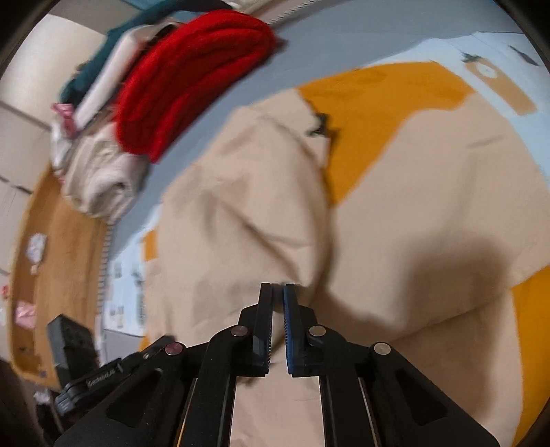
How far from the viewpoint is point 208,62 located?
383 millimetres

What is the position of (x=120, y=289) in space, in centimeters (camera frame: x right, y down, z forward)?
(-52.8, 19.0, 56.3)

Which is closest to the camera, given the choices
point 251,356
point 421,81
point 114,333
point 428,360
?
point 251,356

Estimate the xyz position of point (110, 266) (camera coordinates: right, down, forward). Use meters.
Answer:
(-0.774, 0.157, 0.764)

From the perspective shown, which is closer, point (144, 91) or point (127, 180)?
point (144, 91)

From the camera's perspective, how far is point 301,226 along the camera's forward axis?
0.16 meters

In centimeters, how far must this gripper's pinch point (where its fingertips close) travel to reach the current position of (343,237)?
6.6

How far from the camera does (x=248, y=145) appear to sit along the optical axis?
9.00 inches

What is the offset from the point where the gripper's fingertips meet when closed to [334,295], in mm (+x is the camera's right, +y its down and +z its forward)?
(41, 8, 13)

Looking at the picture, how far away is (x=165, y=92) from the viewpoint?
0.42 m

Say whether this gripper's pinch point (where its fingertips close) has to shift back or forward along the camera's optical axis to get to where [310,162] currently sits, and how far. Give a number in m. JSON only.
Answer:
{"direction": "forward", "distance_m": 0.054}

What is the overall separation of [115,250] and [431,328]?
3.452ft

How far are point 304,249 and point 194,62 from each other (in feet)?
1.75

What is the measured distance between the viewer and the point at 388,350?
6.6cm

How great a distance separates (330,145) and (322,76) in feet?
0.57

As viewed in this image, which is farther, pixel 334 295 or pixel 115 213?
pixel 115 213

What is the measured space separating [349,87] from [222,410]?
30.2 cm

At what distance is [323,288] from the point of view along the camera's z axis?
0.15 metres

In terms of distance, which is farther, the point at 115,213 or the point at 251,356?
the point at 115,213

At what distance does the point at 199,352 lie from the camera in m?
0.07

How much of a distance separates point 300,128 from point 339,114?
52 mm

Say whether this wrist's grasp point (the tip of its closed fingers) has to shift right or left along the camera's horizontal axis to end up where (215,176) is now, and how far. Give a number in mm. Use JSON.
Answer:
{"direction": "left", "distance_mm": 77}

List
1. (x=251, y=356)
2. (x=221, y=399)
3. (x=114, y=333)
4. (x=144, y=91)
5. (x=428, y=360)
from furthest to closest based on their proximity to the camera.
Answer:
(x=114, y=333) > (x=144, y=91) > (x=428, y=360) > (x=251, y=356) > (x=221, y=399)

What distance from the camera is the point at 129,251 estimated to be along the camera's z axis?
578 millimetres

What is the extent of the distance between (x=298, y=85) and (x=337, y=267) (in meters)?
0.30

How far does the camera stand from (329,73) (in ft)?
0.83

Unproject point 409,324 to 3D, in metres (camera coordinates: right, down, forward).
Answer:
(0.090, 0.061, 0.112)
